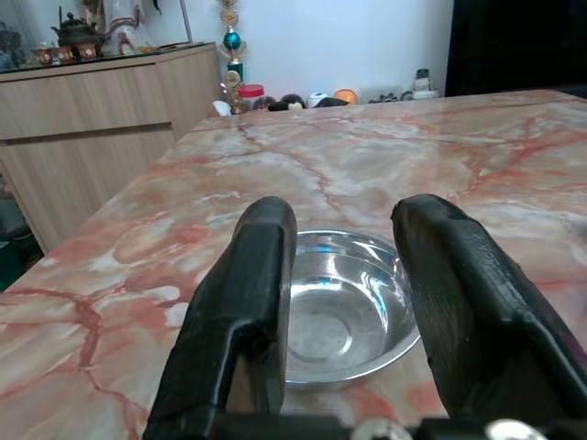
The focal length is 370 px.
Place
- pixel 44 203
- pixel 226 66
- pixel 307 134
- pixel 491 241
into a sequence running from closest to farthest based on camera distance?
pixel 491 241 < pixel 307 134 < pixel 44 203 < pixel 226 66

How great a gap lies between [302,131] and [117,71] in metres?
0.528

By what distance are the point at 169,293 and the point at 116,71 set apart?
829 mm

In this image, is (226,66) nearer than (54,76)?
No

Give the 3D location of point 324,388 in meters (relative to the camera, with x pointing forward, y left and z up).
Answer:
(0.231, -0.019, -0.103)

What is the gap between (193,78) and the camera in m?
1.150

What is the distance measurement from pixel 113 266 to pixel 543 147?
2.048ft

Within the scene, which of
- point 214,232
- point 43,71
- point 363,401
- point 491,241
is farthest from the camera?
point 43,71

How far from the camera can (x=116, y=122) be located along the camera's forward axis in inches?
39.84

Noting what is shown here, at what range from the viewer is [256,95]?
1.334 meters

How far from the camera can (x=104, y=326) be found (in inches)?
11.84

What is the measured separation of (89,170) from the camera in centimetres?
109.6

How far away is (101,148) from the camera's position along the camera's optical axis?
105.6 centimetres

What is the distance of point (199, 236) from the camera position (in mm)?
415

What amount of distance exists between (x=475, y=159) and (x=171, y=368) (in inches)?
22.56

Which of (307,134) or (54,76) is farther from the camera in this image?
(54,76)

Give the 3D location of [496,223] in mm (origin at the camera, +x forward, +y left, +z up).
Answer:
(382, -209, 0)

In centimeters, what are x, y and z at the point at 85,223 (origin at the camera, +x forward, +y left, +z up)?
(47.9, 27.0, 0.0)

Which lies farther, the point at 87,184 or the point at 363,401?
the point at 87,184

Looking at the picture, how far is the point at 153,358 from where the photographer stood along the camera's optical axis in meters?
0.265

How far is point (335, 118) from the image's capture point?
85.4 centimetres

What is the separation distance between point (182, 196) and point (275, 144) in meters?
0.252

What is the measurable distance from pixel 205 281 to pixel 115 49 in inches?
55.26
